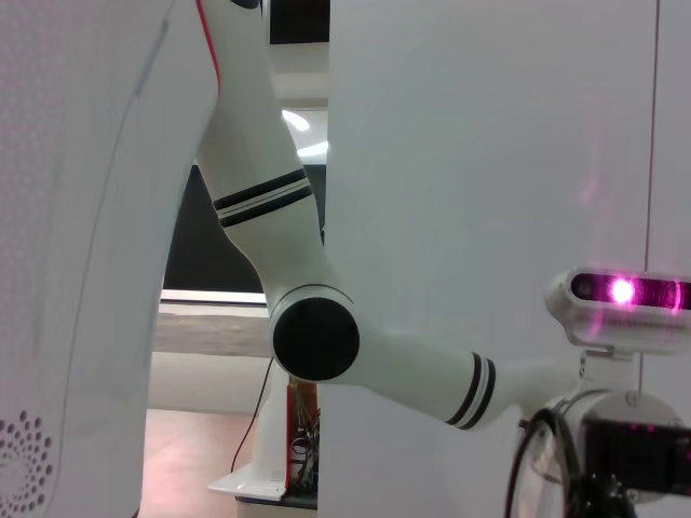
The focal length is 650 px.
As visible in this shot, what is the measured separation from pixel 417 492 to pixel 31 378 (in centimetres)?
57.7

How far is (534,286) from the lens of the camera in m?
0.692

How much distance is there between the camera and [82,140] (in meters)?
0.238

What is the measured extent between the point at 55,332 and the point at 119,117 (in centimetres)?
8.8

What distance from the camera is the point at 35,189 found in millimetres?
216

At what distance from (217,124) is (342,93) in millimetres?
344

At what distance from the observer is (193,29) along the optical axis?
1.047 ft

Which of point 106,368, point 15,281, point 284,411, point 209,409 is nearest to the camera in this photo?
point 15,281

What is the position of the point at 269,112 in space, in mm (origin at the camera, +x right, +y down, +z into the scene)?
(-55, -98, 432)

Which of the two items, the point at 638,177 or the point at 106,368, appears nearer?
the point at 106,368

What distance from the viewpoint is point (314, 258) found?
45.5 cm

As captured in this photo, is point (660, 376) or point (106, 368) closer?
point (106, 368)

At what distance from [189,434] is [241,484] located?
83.5cm

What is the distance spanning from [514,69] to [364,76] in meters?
0.163

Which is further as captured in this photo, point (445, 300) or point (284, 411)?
point (284, 411)

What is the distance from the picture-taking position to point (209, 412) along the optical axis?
106.88 inches

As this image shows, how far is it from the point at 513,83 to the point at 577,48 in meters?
0.072

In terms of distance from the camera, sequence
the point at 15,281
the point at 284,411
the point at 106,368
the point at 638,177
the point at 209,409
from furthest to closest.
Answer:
the point at 209,409 > the point at 284,411 > the point at 638,177 > the point at 106,368 > the point at 15,281

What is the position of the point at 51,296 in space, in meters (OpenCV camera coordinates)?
(-0.104, 0.012, 0.228)

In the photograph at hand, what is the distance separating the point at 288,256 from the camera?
1.464ft

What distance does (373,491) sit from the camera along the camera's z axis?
736 millimetres

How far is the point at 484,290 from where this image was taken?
703mm

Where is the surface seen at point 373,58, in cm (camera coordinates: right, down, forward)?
(2.2, -22.7, 73.4)
